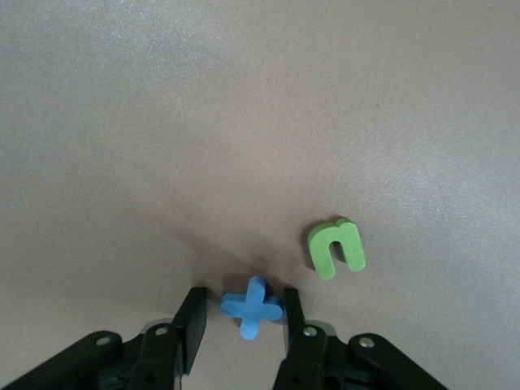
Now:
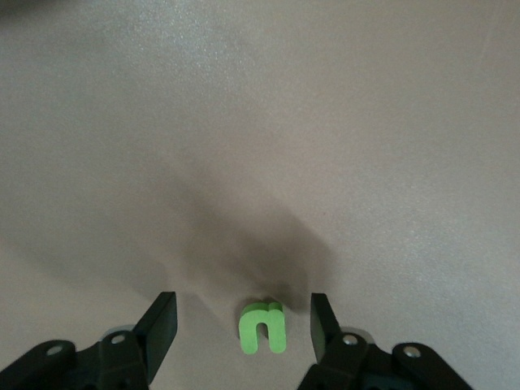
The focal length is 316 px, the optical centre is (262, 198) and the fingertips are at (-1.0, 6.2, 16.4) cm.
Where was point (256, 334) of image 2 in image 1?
[330, 255]
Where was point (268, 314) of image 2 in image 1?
[339, 229]
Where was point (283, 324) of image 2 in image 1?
[357, 237]
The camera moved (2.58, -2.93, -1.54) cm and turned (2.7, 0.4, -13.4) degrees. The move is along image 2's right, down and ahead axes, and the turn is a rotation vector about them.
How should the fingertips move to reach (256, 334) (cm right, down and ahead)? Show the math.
Same point in image 1: (330, 255)
Lens distortion: small
Without the rotation = (330, 255) rotated by (-2.7, -0.4, 13.4) degrees = (311, 284)
Disparity in x = 311 - 256 = 55 px
Pixels from centre = 311 - 262 = 49 px
Depth = (focal length × move right - pixels from centre × move ahead) / disparity = (316 × 2.58 - 49 × (-1.54)) / 55 = (815.28 - (-75.46)) / 55 = 890.74 / 55 = 16.2 cm
Right of the camera = (x - centre x) × depth / focal length = (256 - 262) × 16.2 / 316 = -0.3 cm
Down from the camera = (y - centre y) × depth / focal length = (334 - 198) × 16.2 / 316 = 7.0 cm
From the fingertips = (right, down, depth) - fingertips = (-0.3, 7.0, 16.2) - (-1.0, 6.2, 16.4) = (0.7, 0.8, -0.2) cm
If I closed now, would that point be between the fingertips? yes
